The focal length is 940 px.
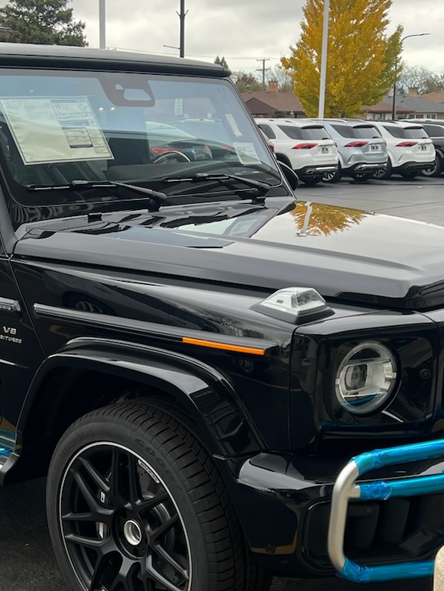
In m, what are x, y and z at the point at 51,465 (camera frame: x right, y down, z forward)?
(-0.60, 0.60, 3.26)

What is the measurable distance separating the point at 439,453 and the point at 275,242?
0.96m

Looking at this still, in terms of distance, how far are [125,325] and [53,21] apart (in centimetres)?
6584

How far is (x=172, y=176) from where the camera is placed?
398cm

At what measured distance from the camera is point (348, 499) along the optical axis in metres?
2.53

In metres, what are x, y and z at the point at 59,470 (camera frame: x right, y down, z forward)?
(-0.57, 0.61, 3.21)

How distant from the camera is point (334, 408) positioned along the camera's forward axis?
2.66 m

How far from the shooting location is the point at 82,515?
320 cm

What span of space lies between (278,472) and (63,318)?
0.99 m

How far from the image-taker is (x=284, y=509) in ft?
8.58

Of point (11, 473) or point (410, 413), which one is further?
point (11, 473)

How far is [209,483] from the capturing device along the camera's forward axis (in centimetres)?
284

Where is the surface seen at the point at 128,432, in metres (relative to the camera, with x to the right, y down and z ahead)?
(-0.30, 0.44, 2.96)

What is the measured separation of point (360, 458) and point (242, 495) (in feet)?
1.23

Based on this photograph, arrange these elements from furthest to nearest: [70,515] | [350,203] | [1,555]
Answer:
[350,203]
[1,555]
[70,515]

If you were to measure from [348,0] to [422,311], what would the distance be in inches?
1824

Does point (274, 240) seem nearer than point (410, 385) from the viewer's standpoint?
No

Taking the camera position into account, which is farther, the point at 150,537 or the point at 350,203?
the point at 350,203

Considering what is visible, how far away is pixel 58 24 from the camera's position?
2570 inches

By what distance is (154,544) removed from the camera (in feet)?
9.88

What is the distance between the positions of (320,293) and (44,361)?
998 millimetres

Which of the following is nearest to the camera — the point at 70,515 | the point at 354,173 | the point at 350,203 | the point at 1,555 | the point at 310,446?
the point at 310,446

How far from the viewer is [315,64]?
151 ft
